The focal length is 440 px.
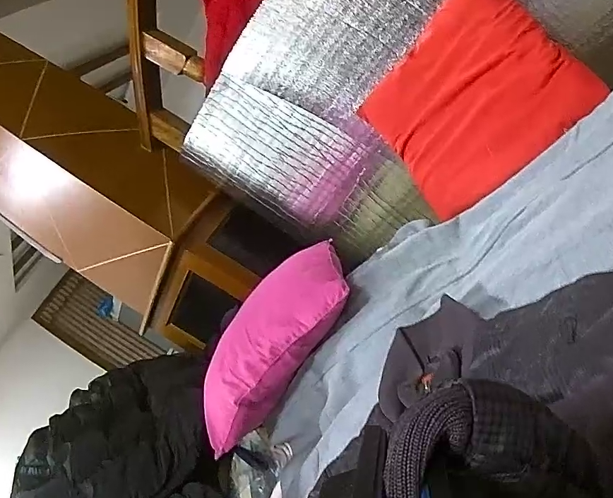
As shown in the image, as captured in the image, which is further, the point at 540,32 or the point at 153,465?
the point at 153,465

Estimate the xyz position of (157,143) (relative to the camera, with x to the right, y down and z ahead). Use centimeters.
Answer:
(-43.0, -30.5, 117.4)

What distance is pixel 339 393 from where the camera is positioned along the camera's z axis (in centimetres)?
67.0

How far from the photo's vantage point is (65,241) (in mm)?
1171

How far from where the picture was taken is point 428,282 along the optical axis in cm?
61.3

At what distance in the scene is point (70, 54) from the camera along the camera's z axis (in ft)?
7.298

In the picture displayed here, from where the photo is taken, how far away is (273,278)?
32.56 inches

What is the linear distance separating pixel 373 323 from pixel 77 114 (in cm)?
105.9

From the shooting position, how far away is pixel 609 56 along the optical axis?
61.7 cm

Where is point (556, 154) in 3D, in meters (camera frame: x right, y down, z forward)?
(0.323, -0.137, 0.501)

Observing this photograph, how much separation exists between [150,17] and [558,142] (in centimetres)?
106.2

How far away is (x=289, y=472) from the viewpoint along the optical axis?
2.310 ft

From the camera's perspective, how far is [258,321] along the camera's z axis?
2.384ft

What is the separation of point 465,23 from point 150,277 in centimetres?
96.5

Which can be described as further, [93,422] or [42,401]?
[42,401]

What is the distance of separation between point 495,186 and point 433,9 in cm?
37.2

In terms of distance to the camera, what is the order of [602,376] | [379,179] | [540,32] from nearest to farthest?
[602,376]
[540,32]
[379,179]

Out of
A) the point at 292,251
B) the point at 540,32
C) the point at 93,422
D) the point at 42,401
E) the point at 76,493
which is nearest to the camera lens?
the point at 540,32

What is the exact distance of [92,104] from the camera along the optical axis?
116.8 cm

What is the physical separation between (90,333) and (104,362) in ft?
1.309

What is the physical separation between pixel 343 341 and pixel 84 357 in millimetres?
5267

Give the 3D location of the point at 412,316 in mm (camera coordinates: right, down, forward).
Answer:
(149, 96, 600)

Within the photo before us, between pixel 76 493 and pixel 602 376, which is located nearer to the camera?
pixel 602 376
